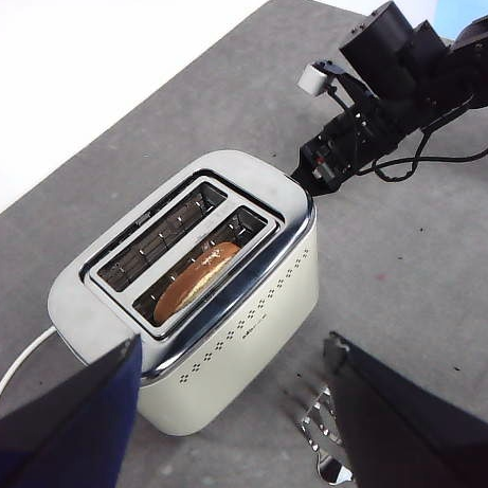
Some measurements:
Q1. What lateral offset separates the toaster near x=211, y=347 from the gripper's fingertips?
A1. It's 20mm to the left.

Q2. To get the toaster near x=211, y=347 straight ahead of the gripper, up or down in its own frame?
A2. The gripper should go down.

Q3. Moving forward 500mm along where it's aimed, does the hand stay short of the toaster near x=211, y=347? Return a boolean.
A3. False

